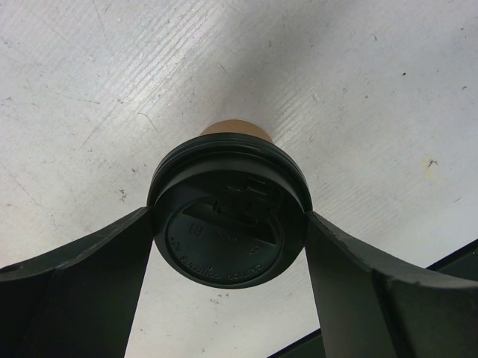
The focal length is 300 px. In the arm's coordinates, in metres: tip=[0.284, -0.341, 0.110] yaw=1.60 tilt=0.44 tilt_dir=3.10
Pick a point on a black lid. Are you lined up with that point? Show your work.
Black lid: pixel (229, 197)
Spot straight below the gripper: (227, 216)
Error right in the image ≈ 0.001 m
Error up in the image ≈ 0.016 m
Image right, in the arm's axes = (cos(yaw), sin(yaw)) = (cos(1.60), sin(1.60)) = (-0.029, 1.000)
Image up, in the arm's axes = (-sin(yaw), cos(yaw)) = (-1.000, -0.029)
Move = error right × image right + error up × image up = 0.001 × (-0.029, 1.000) + 0.016 × (-1.000, -0.029) = (-0.016, 0.001) m
Target = tip + move = (0.284, -0.341) + (-0.016, 0.001) = (0.268, -0.340) m
Distance to move = √((-0.016)² + 0.001²) = 0.016 m
Lined up (within 0.02 m)? 0.016 < 0.02, so yes
